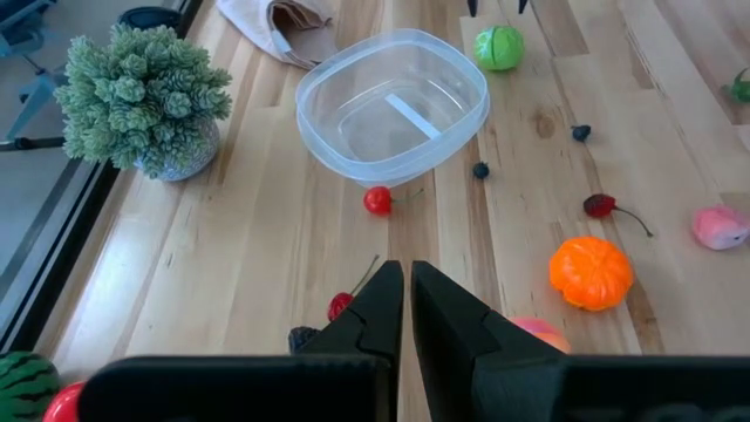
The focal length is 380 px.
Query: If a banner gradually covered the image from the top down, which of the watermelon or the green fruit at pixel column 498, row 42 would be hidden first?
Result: The green fruit.
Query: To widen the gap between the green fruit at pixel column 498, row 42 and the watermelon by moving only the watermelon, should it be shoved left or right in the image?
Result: Left.
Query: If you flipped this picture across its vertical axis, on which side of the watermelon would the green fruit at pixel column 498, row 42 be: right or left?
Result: Left.
